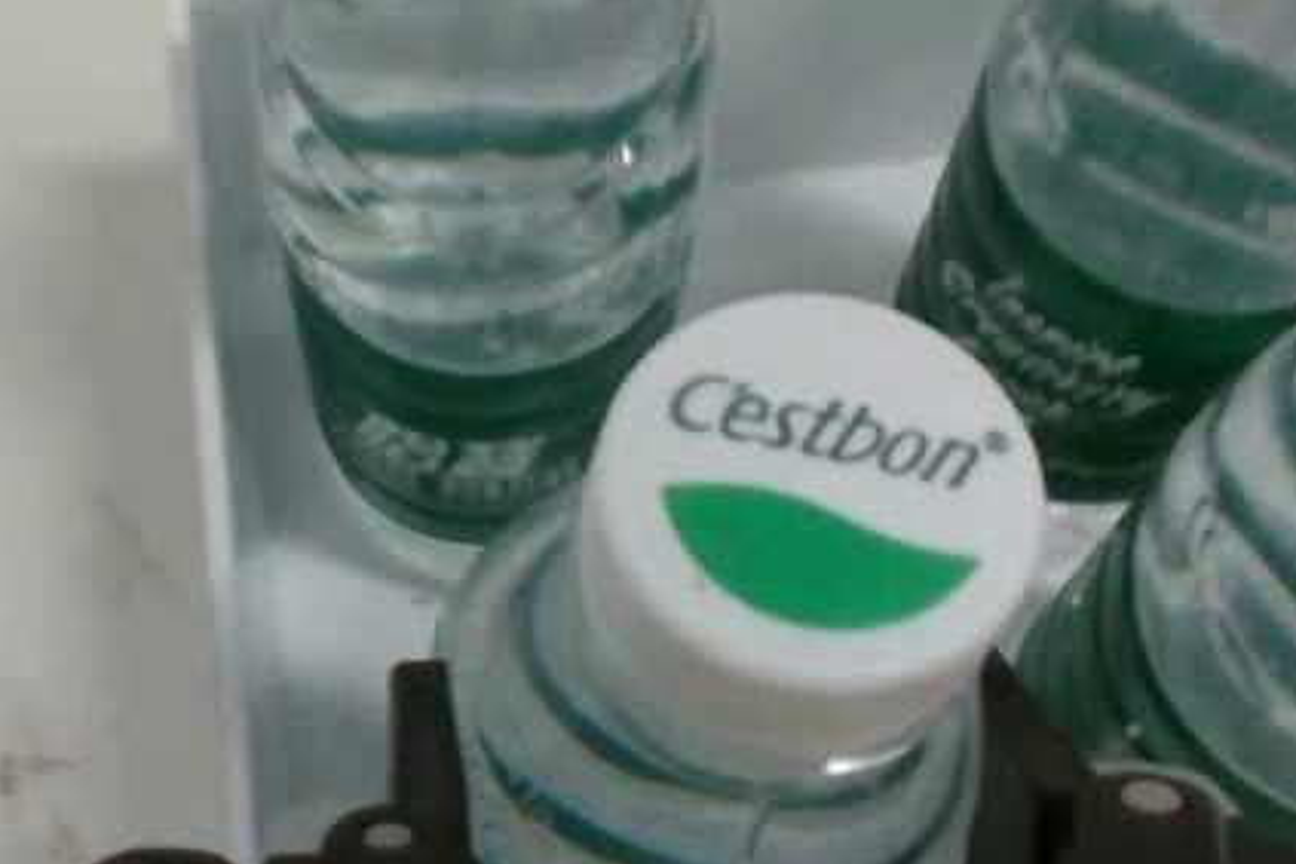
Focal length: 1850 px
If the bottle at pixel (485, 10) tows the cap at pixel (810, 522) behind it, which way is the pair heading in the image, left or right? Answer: left
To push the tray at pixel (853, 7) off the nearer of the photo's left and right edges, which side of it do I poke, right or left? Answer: left
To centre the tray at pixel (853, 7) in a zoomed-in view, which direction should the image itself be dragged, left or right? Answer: left
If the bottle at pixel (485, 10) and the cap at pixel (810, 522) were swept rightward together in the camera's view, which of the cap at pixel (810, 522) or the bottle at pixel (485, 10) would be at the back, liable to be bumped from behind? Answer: the bottle
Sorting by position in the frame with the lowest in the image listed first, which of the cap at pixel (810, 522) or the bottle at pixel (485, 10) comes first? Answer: the cap
